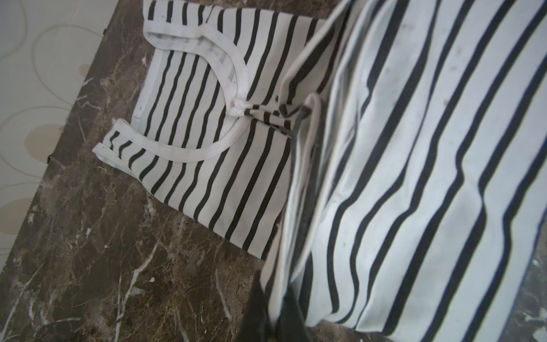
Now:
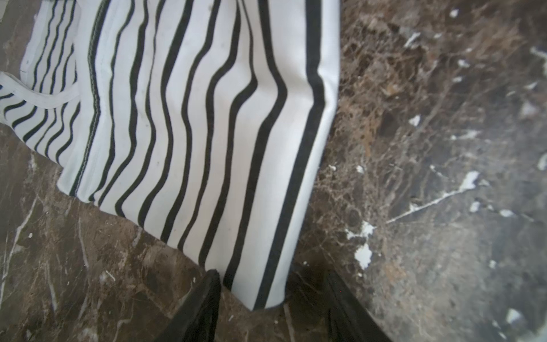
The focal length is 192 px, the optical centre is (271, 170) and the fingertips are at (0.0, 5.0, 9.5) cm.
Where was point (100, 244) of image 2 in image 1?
[244, 298]
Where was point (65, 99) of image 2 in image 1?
[201, 156]
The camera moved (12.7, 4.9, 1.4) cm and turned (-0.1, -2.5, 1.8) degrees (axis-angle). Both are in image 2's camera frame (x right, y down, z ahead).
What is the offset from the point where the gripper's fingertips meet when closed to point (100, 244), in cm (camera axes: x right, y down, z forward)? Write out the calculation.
Same point in image 1: (244, 298)
Lens distortion: small
Corrected for the turn = (244, 298) rotated by (0.1, 2.5, -1.8) degrees = (257, 298)
Parallax in x = 257 - 100 = 157 px
Pixels from centre = 257 - 271 = -14 px
Depth = (focal length * move right - pixels from centre * move ahead) / parallax = (192 * 12.7 - (-14) * 1.4) / 157 = (2438.4 - (-19.6)) / 157 = 2458 / 157 = 15.7 cm
Right of the camera ≈ -14.0 cm
Down from the camera ≈ 5.7 cm
From the fingertips = (right, down, depth) - fingertips = (-14.0, 5.7, 15.7) - (0.0, 5.0, 9.5) = (-14.0, 0.7, 6.2) cm
Is that point where the fingertips would close? no
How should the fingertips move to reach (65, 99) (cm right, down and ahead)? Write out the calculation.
Same point in image 1: (201, 156)
Lens distortion: small
Corrected for the turn = (201, 156) rotated by (0.1, 2.5, -1.8) degrees = (210, 158)
Parallax in x = 210 - 65 = 145 px
Pixels from centre = 210 - 271 = -61 px
Depth = (focal length * move right - pixels from centre * move ahead) / parallax = (192 * 12.7 - (-61) * 1.4) / 145 = (2438.4 - (-85.4)) / 145 = 2523.8 / 145 = 17.4 cm
Right of the camera ≈ -18.8 cm
Down from the camera ≈ -6.1 cm
From the fingertips = (right, down, depth) - fingertips = (-18.8, -6.1, 17.4) - (0.0, 5.0, 9.5) = (-18.8, -11.1, 7.9) cm
Is that point where the fingertips would close? no
